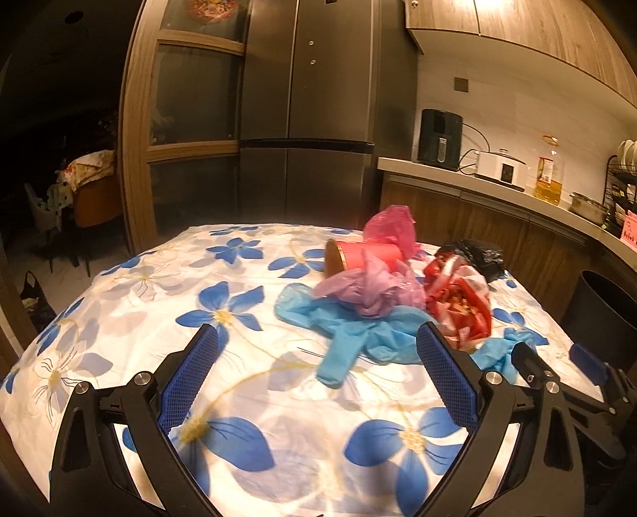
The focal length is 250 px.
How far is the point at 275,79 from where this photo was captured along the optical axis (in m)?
0.876

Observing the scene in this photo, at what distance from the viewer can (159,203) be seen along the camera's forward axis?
0.961 metres

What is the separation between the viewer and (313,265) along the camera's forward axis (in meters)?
0.348

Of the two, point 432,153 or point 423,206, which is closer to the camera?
point 423,206

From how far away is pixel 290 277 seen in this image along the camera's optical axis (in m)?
0.314

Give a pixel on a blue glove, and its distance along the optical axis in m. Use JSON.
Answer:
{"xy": [350, 338], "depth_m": 0.203}

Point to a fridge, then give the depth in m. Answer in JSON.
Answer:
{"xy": [307, 111], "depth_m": 0.860}

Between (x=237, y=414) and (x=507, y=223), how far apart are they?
3.185 feet

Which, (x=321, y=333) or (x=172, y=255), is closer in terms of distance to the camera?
(x=321, y=333)

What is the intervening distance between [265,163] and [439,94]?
1.089 meters

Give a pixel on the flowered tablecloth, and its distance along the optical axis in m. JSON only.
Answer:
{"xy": [247, 382], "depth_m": 0.162}

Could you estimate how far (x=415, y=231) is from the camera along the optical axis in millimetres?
929

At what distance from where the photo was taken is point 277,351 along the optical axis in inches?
7.76

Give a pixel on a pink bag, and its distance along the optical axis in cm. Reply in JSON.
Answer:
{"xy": [392, 227], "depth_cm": 37.0}

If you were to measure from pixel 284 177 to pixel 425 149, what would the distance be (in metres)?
0.697

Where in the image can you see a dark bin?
(597,314)

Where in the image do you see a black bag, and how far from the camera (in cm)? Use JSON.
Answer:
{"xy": [478, 255], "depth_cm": 30.2}

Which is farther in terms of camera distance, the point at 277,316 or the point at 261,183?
the point at 261,183

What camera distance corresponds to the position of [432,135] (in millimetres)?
982

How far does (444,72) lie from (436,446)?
1647 mm

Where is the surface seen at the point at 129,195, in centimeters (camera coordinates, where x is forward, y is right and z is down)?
(79.9, -79.6, -27.9)

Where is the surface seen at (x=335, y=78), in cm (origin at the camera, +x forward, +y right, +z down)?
(74.2, 7.1, -68.5)

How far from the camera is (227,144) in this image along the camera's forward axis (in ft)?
3.735
